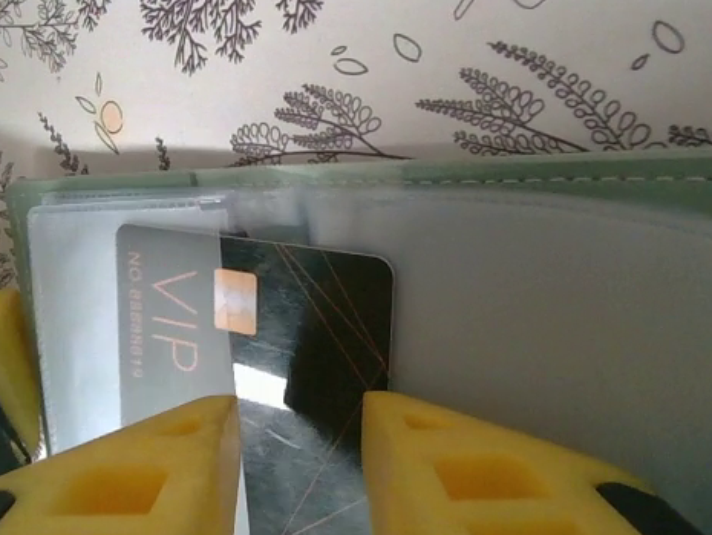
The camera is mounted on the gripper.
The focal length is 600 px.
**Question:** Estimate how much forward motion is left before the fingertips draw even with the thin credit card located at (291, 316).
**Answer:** approximately 15 mm

